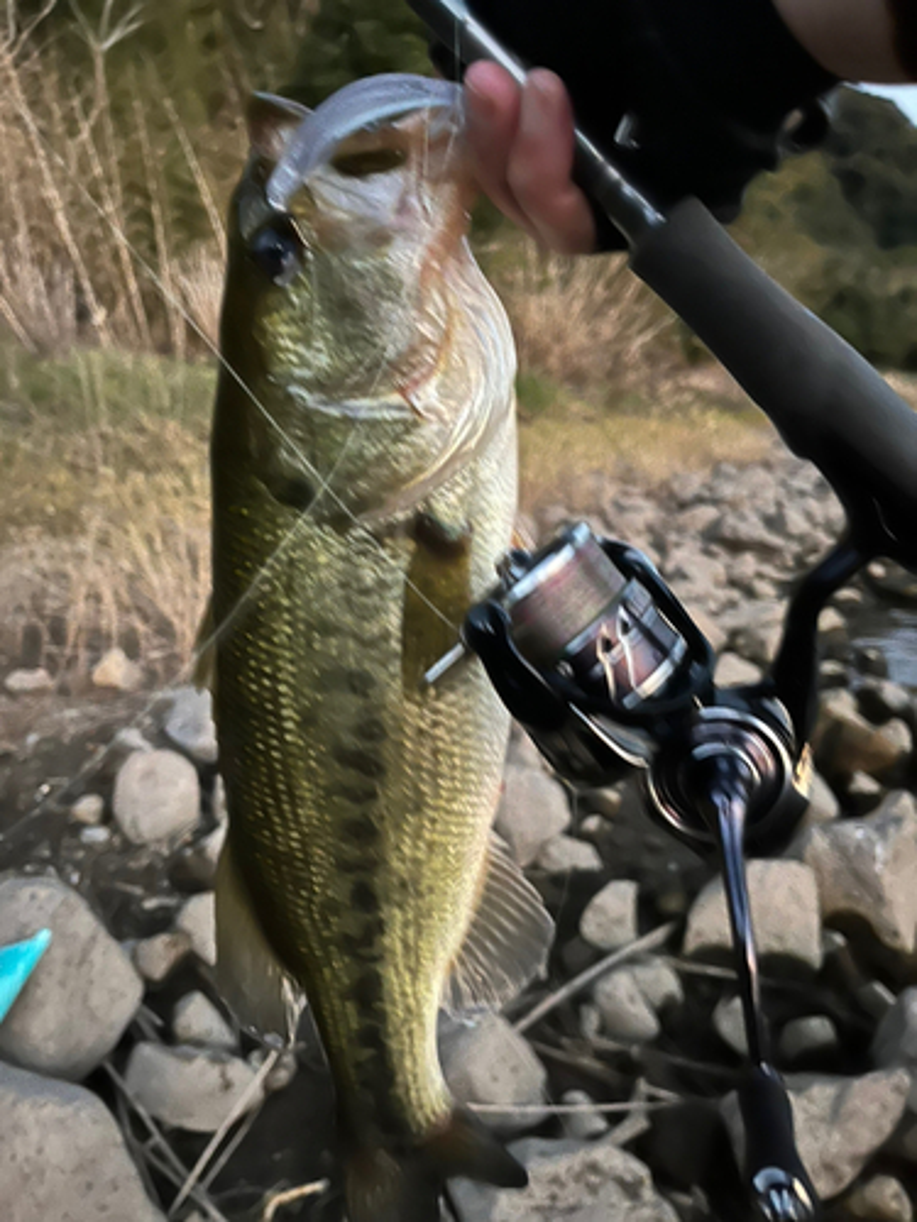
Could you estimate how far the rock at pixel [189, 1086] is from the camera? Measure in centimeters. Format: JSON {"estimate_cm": 90.6}
